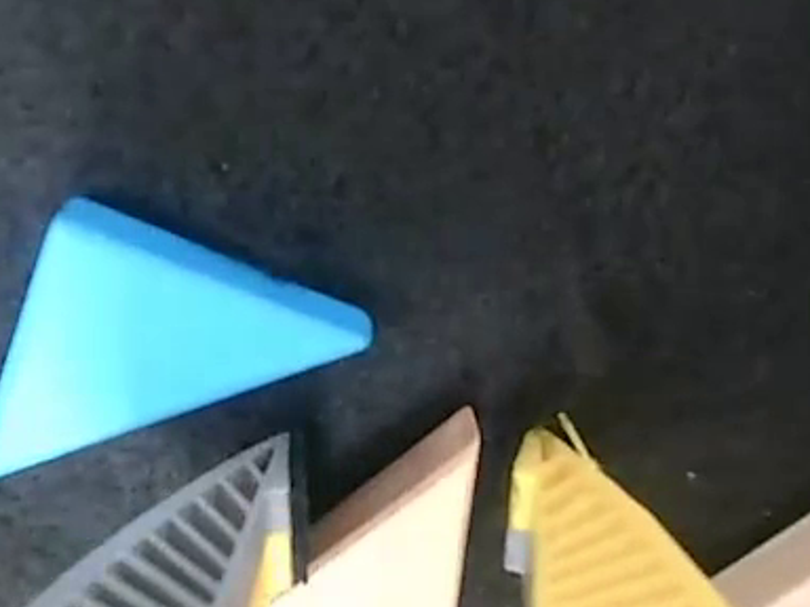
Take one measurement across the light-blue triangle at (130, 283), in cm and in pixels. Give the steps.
Real size ≈ 2.6 cm
Edges: (104, 207), (176, 414)
Apparent size = sqrt((176 - 104)^2 + (414 - 207)^2) = 219 px
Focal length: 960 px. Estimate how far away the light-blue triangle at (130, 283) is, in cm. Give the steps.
Distance from the camera = focal length * real size / apparent size = 960 * 2.6 / 219 = 11.4 cm
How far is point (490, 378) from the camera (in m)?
0.118
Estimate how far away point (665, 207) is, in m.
0.108
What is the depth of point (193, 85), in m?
0.099
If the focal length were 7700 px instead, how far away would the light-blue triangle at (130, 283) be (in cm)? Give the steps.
Distance from the camera = focal length * real size / apparent size = 7700 * 2.6 / 219 = 91.4 cm
